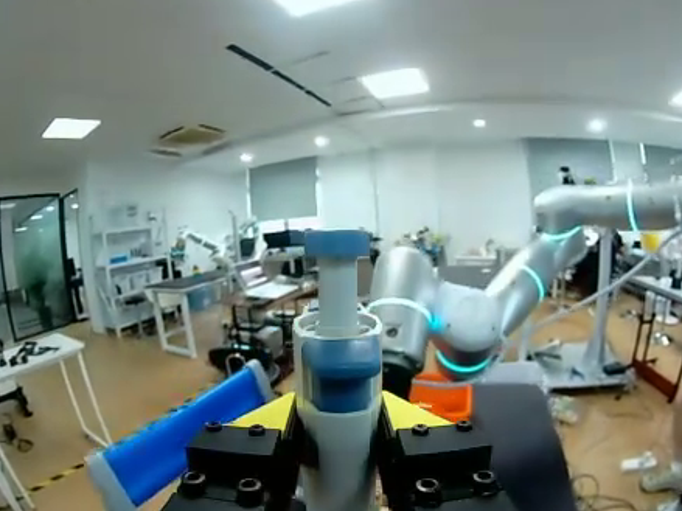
**What is the depth value of the pipette near (339, 460)? Use a full sentence.**
The range from the camera to the pipette near (339, 460) is 0.09 m.

**Depth reading at the spot at pixel (389, 38)? Use a full sentence.**
The camera depth at the spot at pixel (389, 38) is 2.13 m.

**Estimate depth: the spot at pixel (370, 45). Use a full sentence.**
In this image, the depth of the spot at pixel (370, 45) is roughly 2.25 m.

**Who's farther from the camera here, the spot at pixel (546, 356) or the spot at pixel (160, 243)? Use a full sentence.**
Of the spot at pixel (546, 356) and the spot at pixel (160, 243), the more distant from the viewpoint is the spot at pixel (160, 243).

**For this image, determine the depth of the spot at pixel (392, 294). Use a full sentence.**
The spot at pixel (392, 294) lies at roughly 0.46 m from the camera.

**Between the pipette near (339, 460) and the spot at pixel (546, 356), how far is it? Use a full sentence.**
Going straight from the spot at pixel (546, 356) to the pipette near (339, 460) covers 2.75 m.

**The spot at pixel (160, 243) from the spot at pixel (544, 342), distance? Use a full sentence.**
The spot at pixel (160, 243) and the spot at pixel (544, 342) sit about 5.34 m from each other.

